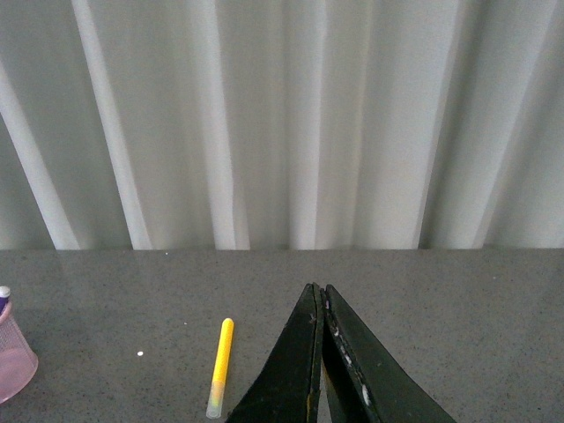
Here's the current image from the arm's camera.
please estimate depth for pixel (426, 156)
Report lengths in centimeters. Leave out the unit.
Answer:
53.8
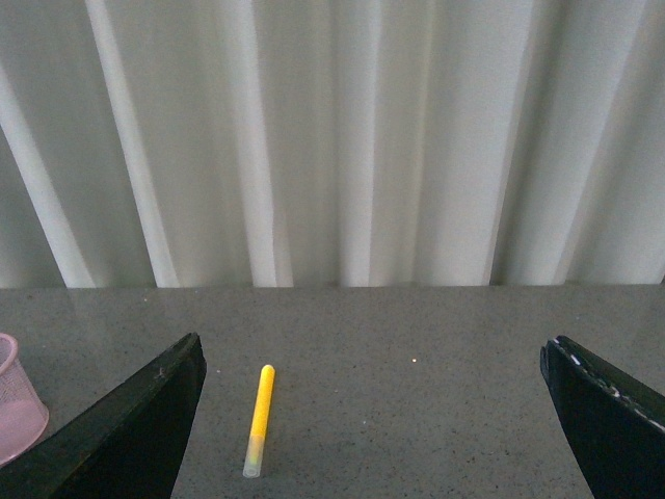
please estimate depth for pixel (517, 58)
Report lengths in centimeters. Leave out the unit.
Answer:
46.8
